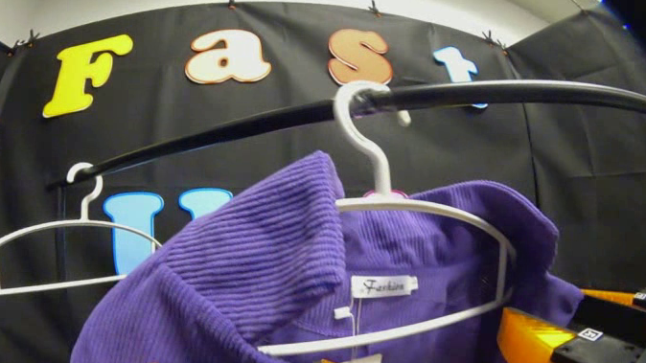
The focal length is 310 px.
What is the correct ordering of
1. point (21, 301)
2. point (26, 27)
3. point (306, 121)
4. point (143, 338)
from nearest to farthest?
point (143, 338) → point (306, 121) → point (21, 301) → point (26, 27)

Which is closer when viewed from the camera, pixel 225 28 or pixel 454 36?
pixel 225 28

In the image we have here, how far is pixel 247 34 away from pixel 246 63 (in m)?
0.153

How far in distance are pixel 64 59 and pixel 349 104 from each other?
44.55 inches

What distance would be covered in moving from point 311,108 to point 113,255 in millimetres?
729

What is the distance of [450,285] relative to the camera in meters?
0.249

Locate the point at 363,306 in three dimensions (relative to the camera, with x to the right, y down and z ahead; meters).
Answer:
(0.037, 0.109, 0.223)

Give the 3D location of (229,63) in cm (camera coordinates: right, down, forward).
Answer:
(-25.8, -42.0, 85.1)

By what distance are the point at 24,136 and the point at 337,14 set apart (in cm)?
120.1

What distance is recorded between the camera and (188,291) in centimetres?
12.4

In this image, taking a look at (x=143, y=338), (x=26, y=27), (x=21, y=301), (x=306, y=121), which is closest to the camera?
(x=143, y=338)

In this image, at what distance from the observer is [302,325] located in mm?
199

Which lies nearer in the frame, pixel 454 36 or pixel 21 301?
pixel 21 301

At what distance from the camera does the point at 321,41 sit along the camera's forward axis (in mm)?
941

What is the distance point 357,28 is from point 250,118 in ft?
3.144

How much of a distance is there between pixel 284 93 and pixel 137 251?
64.5cm

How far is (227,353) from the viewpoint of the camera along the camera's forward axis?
11.0 centimetres

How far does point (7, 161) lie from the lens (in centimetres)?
59.2

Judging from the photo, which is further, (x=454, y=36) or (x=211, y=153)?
(x=454, y=36)

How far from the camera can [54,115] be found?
2.219 ft

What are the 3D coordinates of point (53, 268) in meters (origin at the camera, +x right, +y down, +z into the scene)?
(-0.754, 0.266, 0.585)

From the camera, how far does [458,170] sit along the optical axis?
2.868 ft

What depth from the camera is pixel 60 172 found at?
650mm
